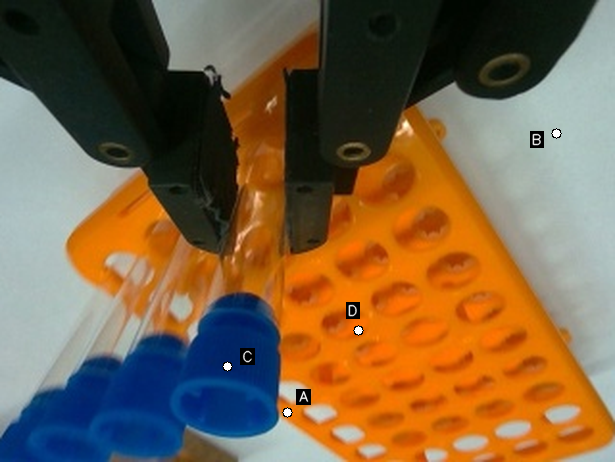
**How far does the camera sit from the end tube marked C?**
approximately 5.5 centimeters

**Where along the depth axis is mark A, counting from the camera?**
approximately 19.7 centimeters

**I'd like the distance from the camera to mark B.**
approximately 16.6 centimeters

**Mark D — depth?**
approximately 16.4 centimeters

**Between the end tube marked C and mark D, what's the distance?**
approximately 11.5 centimeters

